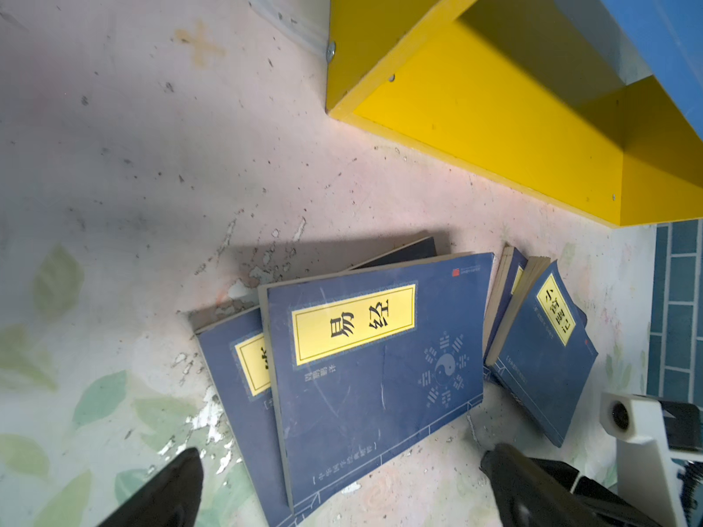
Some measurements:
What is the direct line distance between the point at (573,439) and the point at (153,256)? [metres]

0.540 metres.

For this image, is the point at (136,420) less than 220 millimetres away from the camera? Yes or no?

Yes.

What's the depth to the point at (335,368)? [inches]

7.0 inches.

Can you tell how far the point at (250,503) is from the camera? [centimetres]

16.9 centimetres.

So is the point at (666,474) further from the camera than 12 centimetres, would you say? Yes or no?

Yes.

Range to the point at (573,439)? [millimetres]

405 millimetres.

